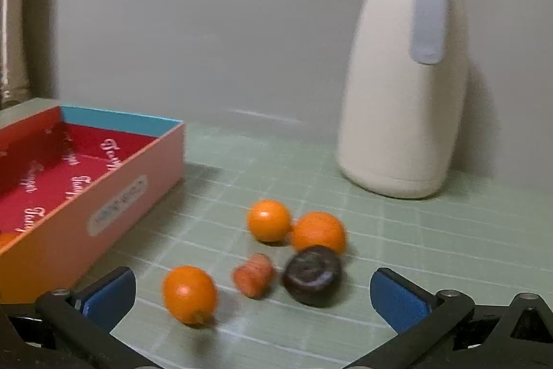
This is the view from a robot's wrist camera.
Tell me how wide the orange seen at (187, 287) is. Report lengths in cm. 3.0 cm
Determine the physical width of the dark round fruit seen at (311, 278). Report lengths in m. 0.035 m
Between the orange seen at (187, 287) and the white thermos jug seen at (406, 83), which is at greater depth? the white thermos jug
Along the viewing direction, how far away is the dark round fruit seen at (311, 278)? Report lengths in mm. 212 mm
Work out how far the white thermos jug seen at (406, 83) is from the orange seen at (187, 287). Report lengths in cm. 25.6 cm
